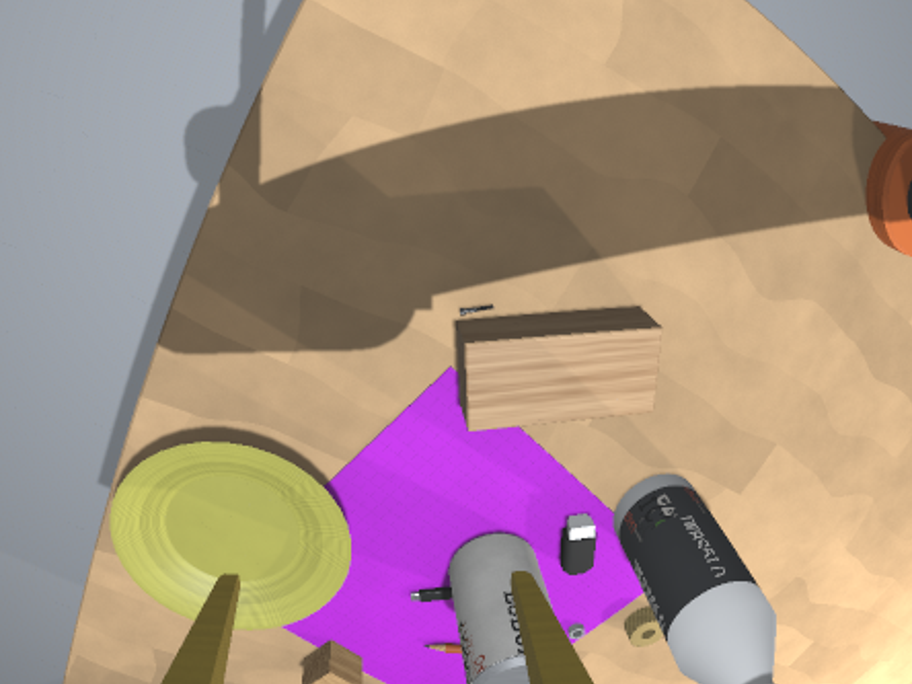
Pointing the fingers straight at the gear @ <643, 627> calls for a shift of 9.0 in right and 11.3 in down.
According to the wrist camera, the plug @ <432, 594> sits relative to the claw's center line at 9.5 in down.
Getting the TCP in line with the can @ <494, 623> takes 2.9 in right and 7.3 in down.
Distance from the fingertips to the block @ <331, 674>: 14.2 in.
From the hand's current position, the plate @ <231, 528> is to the left.
